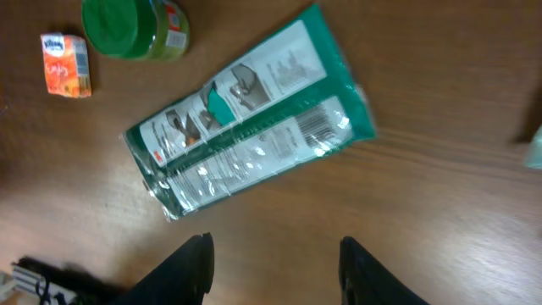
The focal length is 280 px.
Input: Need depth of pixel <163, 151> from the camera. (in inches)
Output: 13.6 inches, roughly.
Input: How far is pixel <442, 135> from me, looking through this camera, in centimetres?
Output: The depth is 25.9 centimetres.
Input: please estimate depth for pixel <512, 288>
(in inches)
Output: Pixel <512, 288> sits about 10.7 inches away.
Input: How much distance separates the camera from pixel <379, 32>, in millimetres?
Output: Around 255 millimetres.
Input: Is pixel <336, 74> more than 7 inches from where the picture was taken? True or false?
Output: true
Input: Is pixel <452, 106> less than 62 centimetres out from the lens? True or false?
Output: true
